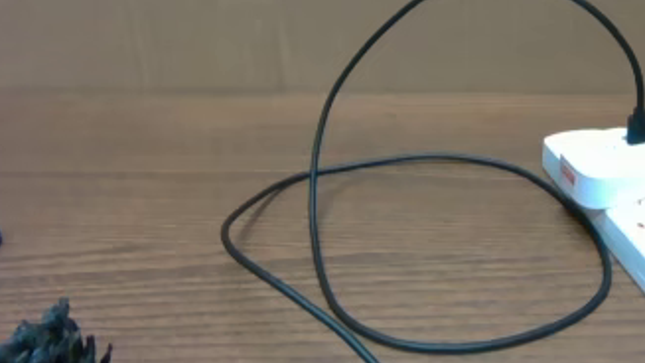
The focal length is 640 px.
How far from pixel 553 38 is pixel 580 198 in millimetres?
243

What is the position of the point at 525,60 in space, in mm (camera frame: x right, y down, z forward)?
(196, -117, 592)

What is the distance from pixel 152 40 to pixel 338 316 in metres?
0.406

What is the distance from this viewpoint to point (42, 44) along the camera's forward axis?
0.688m

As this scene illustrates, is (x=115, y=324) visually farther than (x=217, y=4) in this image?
No

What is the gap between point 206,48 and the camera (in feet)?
2.145

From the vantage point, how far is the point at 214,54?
0.656 metres

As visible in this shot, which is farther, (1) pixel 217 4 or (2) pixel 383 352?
(1) pixel 217 4

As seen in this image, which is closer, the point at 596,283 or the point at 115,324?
the point at 596,283

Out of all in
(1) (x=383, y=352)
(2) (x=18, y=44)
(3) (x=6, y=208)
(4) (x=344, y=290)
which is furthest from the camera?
(2) (x=18, y=44)

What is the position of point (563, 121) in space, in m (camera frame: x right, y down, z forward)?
(0.214, -0.053, 0.544)

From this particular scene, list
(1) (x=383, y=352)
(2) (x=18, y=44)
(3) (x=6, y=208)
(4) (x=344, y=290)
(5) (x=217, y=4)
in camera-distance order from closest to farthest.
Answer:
(1) (x=383, y=352), (4) (x=344, y=290), (3) (x=6, y=208), (5) (x=217, y=4), (2) (x=18, y=44)

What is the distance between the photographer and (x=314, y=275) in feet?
1.324

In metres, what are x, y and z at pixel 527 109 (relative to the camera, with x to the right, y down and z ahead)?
(0.190, -0.066, 0.570)

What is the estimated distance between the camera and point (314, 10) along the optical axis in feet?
2.005

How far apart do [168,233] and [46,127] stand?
0.241 metres

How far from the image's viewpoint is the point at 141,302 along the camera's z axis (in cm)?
40.0

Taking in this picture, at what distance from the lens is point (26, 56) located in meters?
0.700

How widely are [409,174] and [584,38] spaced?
0.234 metres

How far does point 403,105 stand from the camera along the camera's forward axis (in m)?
0.602

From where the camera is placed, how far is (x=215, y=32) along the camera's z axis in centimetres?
64.3

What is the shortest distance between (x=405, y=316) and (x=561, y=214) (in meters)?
0.142

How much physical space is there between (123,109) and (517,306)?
442 mm
